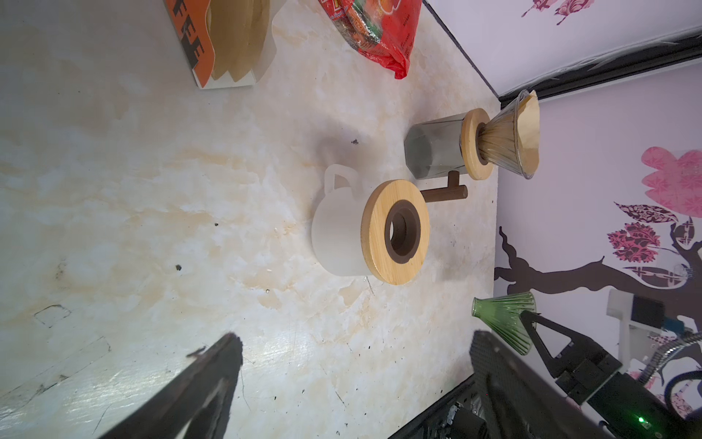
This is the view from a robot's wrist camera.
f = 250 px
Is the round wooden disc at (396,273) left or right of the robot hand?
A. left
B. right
B.
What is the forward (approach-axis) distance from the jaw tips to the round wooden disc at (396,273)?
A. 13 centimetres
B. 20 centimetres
A.
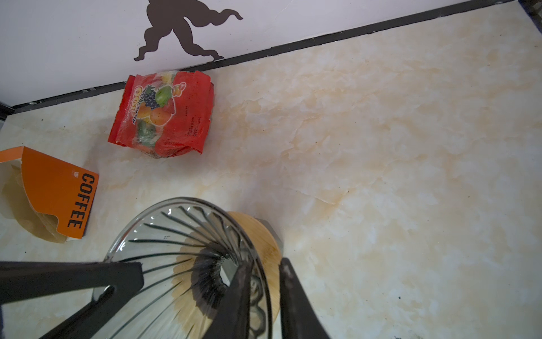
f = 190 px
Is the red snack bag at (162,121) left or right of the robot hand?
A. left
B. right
A.
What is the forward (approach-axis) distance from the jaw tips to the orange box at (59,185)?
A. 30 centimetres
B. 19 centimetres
B.
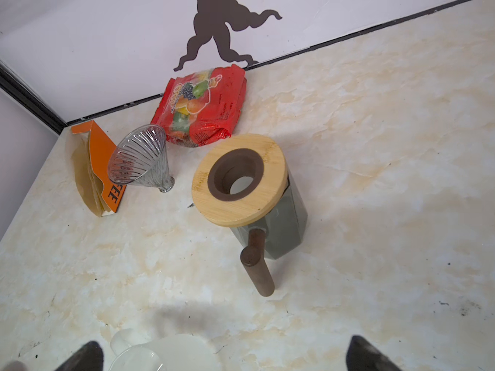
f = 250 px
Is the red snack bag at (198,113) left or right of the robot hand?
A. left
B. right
A.
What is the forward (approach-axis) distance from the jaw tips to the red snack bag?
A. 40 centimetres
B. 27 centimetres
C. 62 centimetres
A.
